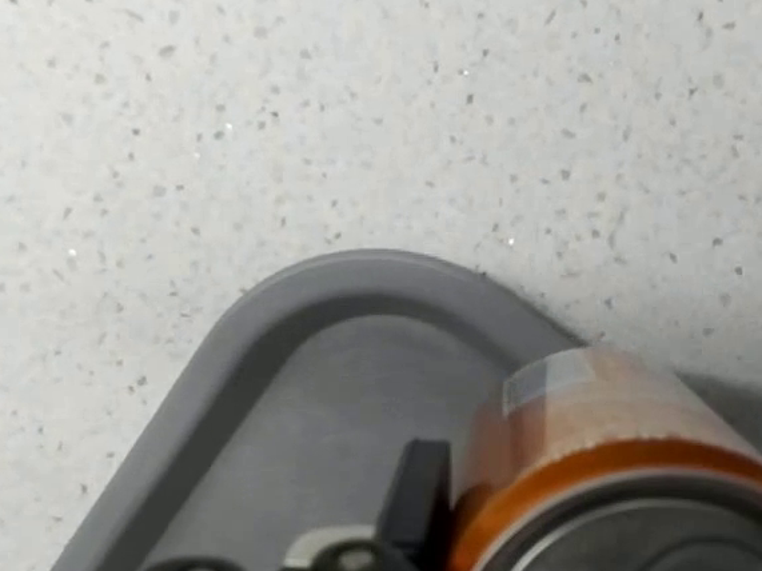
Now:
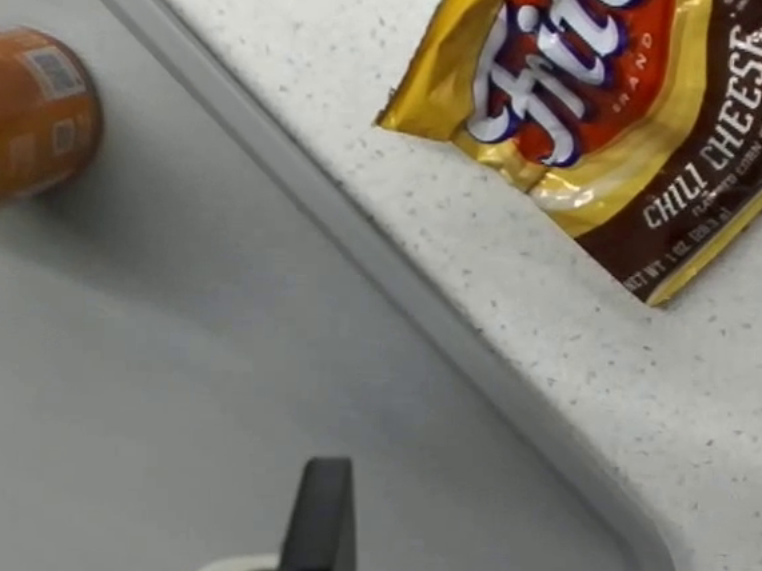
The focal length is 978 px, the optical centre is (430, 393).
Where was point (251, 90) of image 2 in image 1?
hidden
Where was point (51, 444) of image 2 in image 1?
out of view
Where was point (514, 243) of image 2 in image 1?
out of view
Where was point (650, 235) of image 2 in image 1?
out of view
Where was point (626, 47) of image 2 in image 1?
out of view
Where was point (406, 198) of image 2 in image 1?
out of view
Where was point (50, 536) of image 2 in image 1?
out of view
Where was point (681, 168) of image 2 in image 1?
out of view
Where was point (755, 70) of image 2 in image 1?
out of view
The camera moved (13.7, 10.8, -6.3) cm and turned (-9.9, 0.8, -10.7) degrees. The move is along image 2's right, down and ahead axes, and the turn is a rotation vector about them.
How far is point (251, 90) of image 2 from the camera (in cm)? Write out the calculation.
Match in image 1: hidden, so can't triangulate
Depth ≈ 33.1 cm
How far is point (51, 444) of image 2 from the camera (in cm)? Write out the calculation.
Match in image 1: out of view, so can't triangulate
Depth ≈ 40.7 cm
